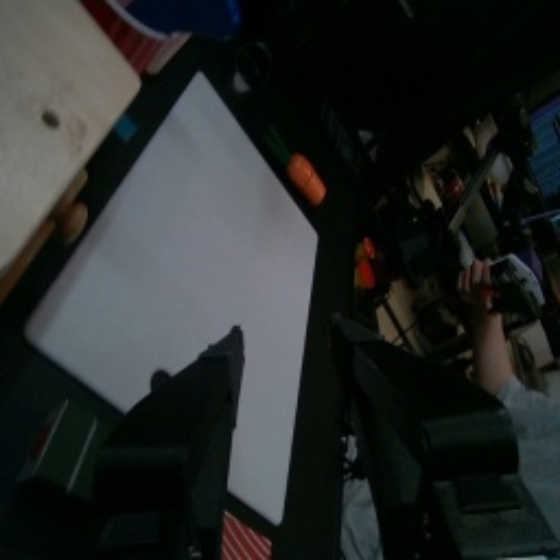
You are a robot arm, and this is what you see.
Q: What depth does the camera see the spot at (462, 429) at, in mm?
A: 72 millimetres
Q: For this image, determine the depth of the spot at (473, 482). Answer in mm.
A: 72 millimetres
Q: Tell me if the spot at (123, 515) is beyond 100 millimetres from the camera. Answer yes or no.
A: no
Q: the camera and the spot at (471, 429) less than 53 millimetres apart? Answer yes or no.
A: no
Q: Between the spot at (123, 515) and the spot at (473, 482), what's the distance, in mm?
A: 73 millimetres
